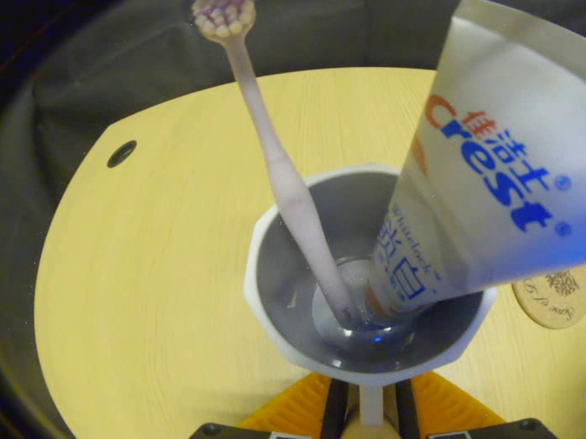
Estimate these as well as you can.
closer to camera (the spot at 162,156 vs the spot at 158,250) = The spot at 158,250
closer to camera (the spot at 407,202 vs the spot at 231,274) = The spot at 407,202
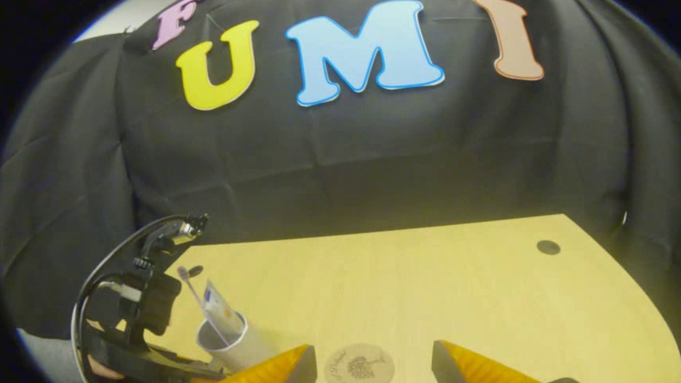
closer to camera (the spot at 322,294 vs the spot at 421,306) = The spot at 421,306
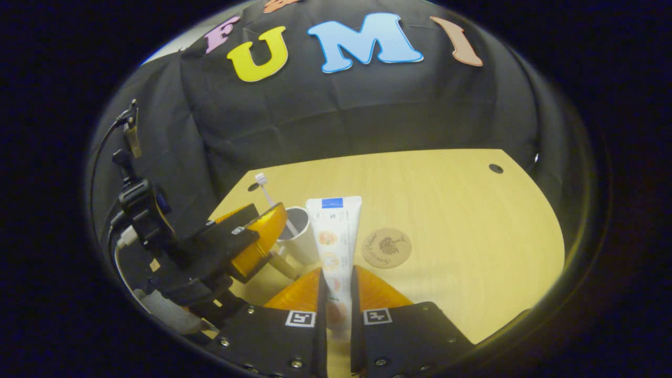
closer to camera (the spot at 297,252 vs the spot at 222,255) = The spot at 222,255
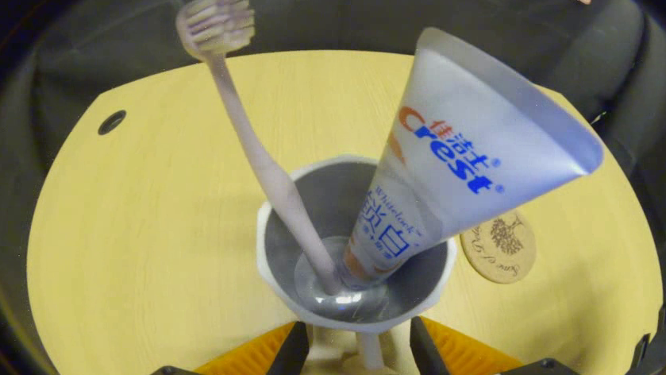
closer to camera (the spot at 396,81 vs the spot at 518,342) = The spot at 518,342
